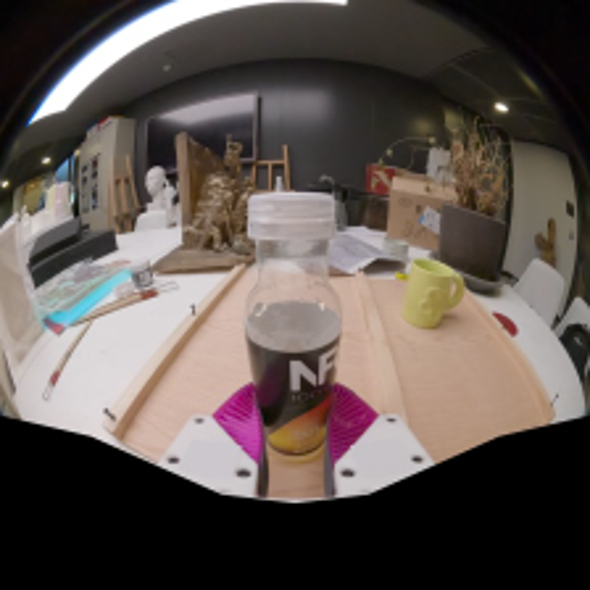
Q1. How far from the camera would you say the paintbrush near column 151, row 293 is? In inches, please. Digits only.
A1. 16.5

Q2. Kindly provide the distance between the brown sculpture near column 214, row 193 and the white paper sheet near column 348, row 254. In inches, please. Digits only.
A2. 17.6

